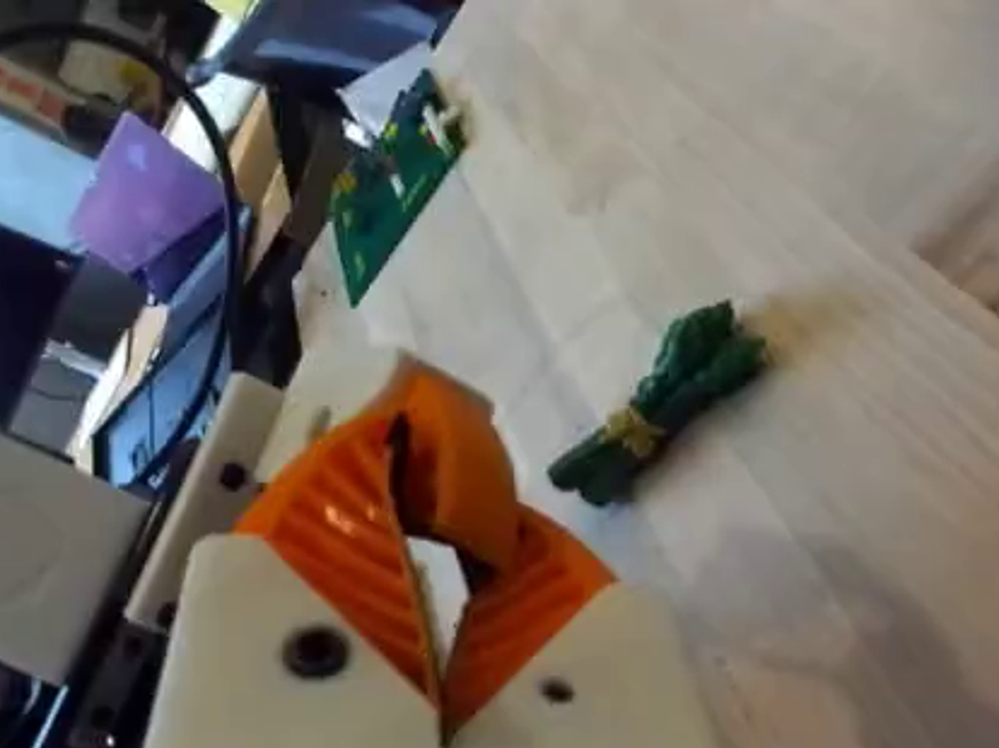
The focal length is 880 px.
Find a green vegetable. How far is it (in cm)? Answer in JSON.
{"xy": [659, 396], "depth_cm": 35.2}
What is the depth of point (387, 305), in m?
0.660
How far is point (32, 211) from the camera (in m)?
3.260
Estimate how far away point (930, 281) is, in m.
0.291
